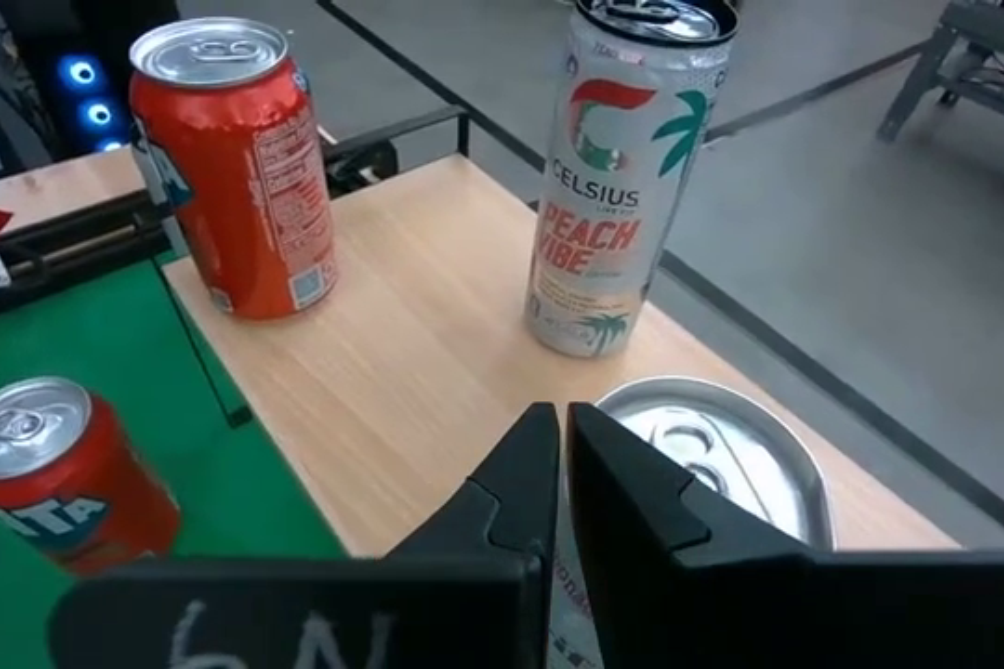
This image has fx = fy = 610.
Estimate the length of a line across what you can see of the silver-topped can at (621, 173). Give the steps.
Real size: about 5.3 cm
Edges: (547, 161), (685, 184)
Size in the image = sqrt((685 - 547)^2 + (184 - 161)^2) = 140 px
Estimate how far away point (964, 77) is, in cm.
234.6
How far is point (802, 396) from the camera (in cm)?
157.1
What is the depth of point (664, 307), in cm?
175.2
